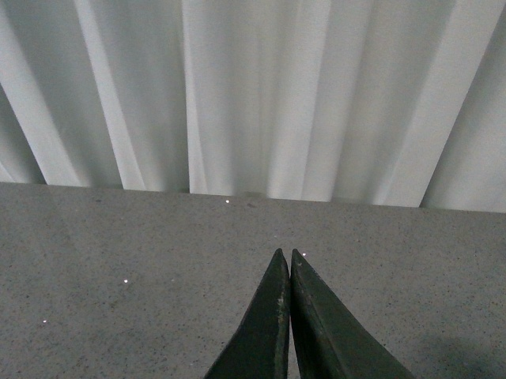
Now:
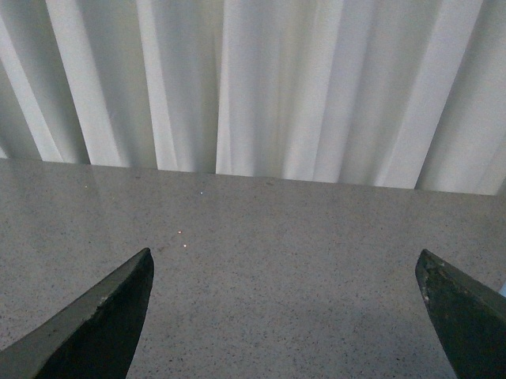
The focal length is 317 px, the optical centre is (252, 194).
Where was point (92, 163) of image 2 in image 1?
[48, 183]
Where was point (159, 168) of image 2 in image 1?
[124, 188]
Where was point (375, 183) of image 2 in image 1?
[375, 202]
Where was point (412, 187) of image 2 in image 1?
[417, 205]
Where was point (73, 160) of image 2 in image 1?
[25, 180]
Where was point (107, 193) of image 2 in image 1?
[61, 222]
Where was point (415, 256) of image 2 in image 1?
[424, 305]
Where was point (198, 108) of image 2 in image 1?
[165, 120]
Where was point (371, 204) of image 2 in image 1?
[369, 230]
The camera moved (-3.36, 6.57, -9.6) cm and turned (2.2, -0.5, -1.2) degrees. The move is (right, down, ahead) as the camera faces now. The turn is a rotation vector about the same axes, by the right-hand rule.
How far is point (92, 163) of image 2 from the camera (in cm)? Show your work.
Same point in image 1: (48, 183)
Lens distortion: small
Corrected for the turn = (48, 183) rotated by (-2.2, 0.5, 1.2) degrees = (52, 191)
Parallax in x = 52 − 92 = -40 px
Pixels from centre = 52 − 252 = -200 px
Depth = (focal length × move right − pixels from centre × move ahead) ÷ parallax = (317 × (-3.36) − (-200) × (-9.6)) ÷ (-40) = (-1065.12 − 1920) ÷ (-40) = -2985.12 ÷ (-40) = 74.6 cm
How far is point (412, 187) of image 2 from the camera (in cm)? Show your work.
Same point in image 1: (417, 205)
Lens distortion: small
Corrected for the turn = (417, 205) rotated by (-2.2, 0.5, 1.2) degrees = (421, 221)
Parallax in y = 221 − 187 = 34 px
Pixels from centre = 221 − 194 = 27 px
Depth = (focal length × move down − pixels from centre × move ahead) ÷ parallax = (317 × 6.57 − 27 × (-9.6)) ÷ 34 = (2082.69 − (-259.2)) ÷ 34 = 2341.89 ÷ 34 = 68.9 cm
